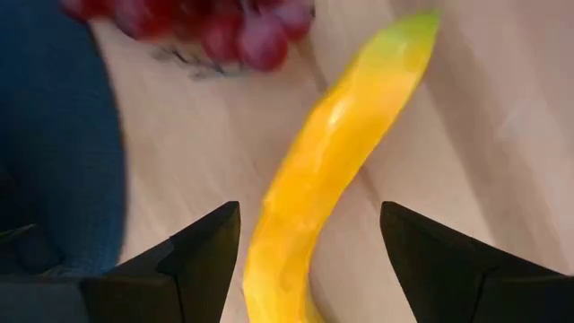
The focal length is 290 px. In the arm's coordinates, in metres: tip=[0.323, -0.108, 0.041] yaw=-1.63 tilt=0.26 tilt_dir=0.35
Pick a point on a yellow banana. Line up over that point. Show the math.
Yellow banana: at (332, 170)
Where the gripper would land: (316, 207)
Offset right in the image ≈ 0.006 m
Offset up in the image ≈ 0.015 m
Image right, in the arm's axes = (cos(yaw), sin(yaw)) = (cos(-1.63), sin(-1.63)) = (-0.059, -0.998)
Image up, in the arm's axes = (-sin(yaw), cos(yaw)) = (0.998, -0.059)
Move = offset right × image right + offset up × image up = 0.006 × (-0.059, -0.998) + 0.015 × (0.998, -0.059) = (0.015, -0.007) m
New position = tip + move = (0.323, -0.108) + (0.015, -0.007) = (0.338, -0.115) m
Length of the move = √(0.015² + (-0.007)²) = 0.017 m
Lined up to begin with (within 0.02 m)? 0.017 < 0.02, so yes
